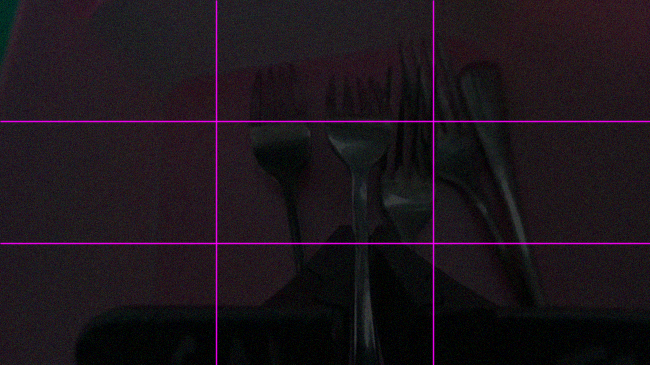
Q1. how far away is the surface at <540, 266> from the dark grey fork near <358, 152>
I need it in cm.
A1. Approx. 8.3 centimetres

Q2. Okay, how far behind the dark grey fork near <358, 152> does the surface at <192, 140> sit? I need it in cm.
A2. Approx. 4.0 centimetres

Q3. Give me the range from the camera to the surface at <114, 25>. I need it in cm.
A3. Approx. 13.7 centimetres

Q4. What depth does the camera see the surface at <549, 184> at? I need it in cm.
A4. Approx. 12.5 centimetres

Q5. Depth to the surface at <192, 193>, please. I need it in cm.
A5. Approx. 14.8 centimetres

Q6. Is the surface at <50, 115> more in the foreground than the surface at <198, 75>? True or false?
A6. True

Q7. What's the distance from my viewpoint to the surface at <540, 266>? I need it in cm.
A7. Approx. 12.6 centimetres

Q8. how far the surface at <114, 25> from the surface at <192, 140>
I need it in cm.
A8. Approx. 5.6 centimetres

